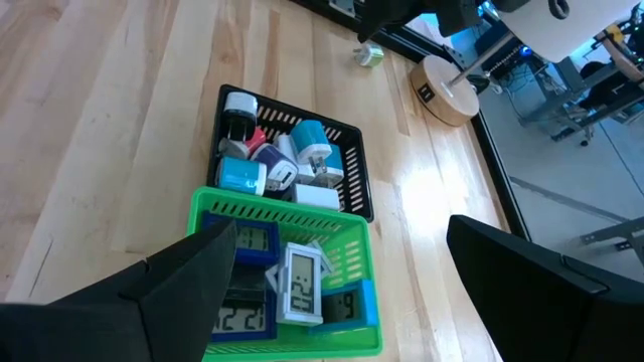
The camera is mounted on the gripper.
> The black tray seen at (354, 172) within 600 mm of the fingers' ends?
Yes.
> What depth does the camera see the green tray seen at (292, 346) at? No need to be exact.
253 mm.
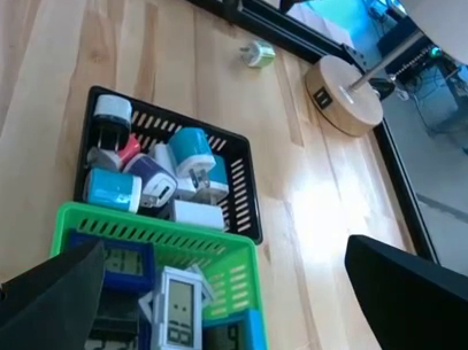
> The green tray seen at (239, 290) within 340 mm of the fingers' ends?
Yes.
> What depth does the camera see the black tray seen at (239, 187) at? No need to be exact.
345 mm.
